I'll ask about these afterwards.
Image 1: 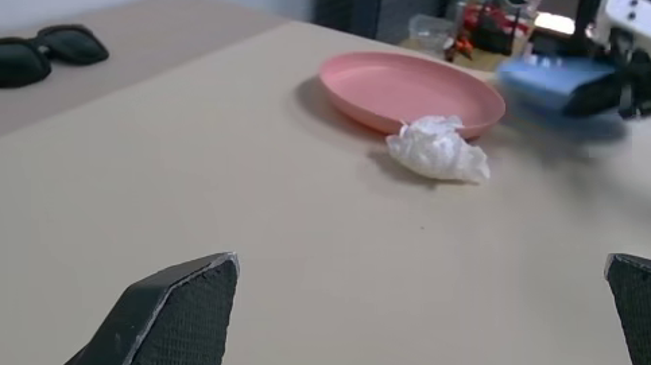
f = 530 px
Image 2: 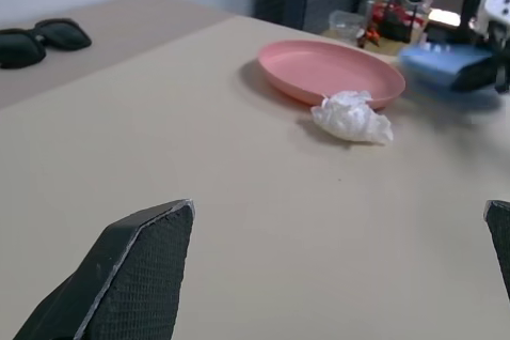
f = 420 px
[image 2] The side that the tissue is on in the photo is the right.
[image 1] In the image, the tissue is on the right.
